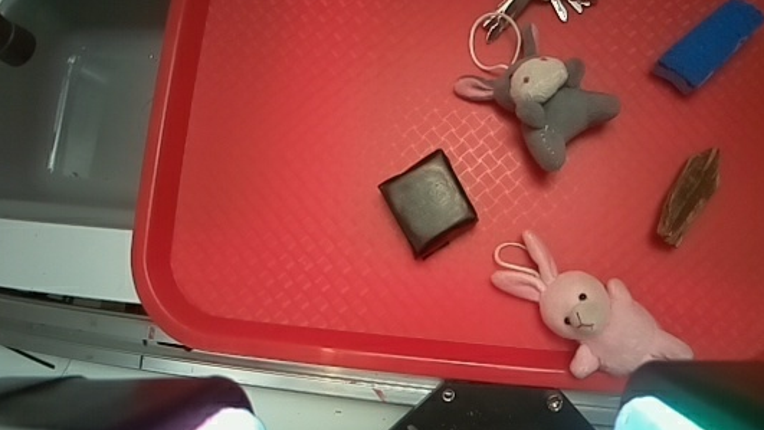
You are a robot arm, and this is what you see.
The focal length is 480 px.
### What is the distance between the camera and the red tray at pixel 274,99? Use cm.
30.0 cm.

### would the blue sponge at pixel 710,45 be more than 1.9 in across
Nope.

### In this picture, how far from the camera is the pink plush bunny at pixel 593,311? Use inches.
9.9 in.

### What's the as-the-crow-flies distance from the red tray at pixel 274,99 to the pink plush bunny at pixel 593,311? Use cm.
23.0 cm.

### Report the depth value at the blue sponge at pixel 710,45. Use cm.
27.7 cm.

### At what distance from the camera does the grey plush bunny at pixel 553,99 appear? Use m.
0.261 m.

